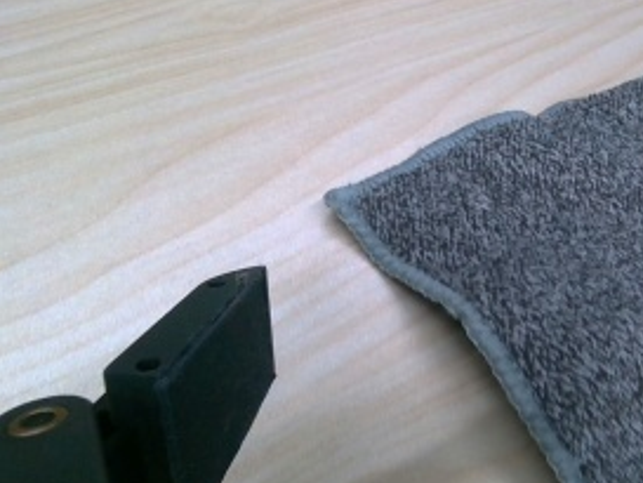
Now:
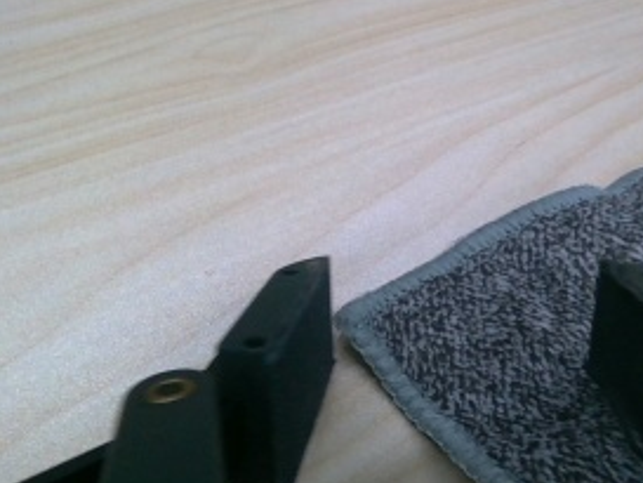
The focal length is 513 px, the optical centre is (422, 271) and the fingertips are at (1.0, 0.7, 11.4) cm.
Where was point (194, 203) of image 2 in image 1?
[210, 123]
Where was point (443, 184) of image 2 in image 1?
[407, 111]
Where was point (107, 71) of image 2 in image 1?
[136, 28]
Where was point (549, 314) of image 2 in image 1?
[488, 199]
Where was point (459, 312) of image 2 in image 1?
[418, 195]
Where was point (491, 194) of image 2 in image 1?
[444, 119]
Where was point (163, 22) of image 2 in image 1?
out of view
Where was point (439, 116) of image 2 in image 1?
[403, 63]
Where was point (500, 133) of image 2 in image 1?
[452, 75]
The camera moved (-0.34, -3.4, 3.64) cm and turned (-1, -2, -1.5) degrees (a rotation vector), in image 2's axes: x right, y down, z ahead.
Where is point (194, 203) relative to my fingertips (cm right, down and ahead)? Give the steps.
Same point in image 1: (210, 123)
Lens distortion: small
Without the rotation = (210, 123) rotated by (1, 2, 1.5) degrees = (234, 110)
Disparity in y = 110 − 203 = -93 px
Pixels from centre = 110 − 271 = -161 px
Depth = (focal length × move down − pixels from centre × move ahead) / disparity = (513 × (-3.4) − (-161) × 3.64) / (-93) = (-1744.2 − (-586.04)) / (-93) = -1158.16 / (-93) = 12.5 cm
Right of the camera = (x − centre x) × depth / focal length = (194 − 422) × 12.5 / 513 = -5.6 cm
Down from the camera = (y − centre y) × depth / focal length = (203 − 271) × 12.5 / 513 = -1.7 cm
Offset = (right, down, depth) − fingertips = (-5.6, -1.7, 12.5) − (1.0, 0.7, 11.4) = (-6.6, -2.4, 1.1) cm
Is that point where the fingertips would close? no
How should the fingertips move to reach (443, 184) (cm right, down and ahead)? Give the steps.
Same point in image 1: (407, 111)
Lens distortion: small
Without the rotation = (407, 111) rotated by (1, 2, 1.5) degrees = (429, 101)
Disparity in y = 101 − 184 = -83 px
Pixels from centre = 101 − 271 = -170 px
Depth = (focal length × move down − pixels from centre × move ahead) / disparity = (513 × (-3.4) − (-170) × 3.64) / (-83) = (-1744.2 − (-618.8)) / (-83) = -1125.4 / (-83) = 13.6 cm
Right of the camera = (x − centre x) × depth / focal length = (443 − 422) × 13.6 / 513 = 0.6 cm
Down from the camera = (y − centre y) × depth / focal length = (184 − 271) × 13.6 / 513 = -2.3 cm
Offset = (right, down, depth) − fingertips = (0.6, -2.3, 13.6) − (1.0, 0.7, 11.4) = (-0.4, -3.0, 2.2) cm
Is that point where the fingertips would close? no
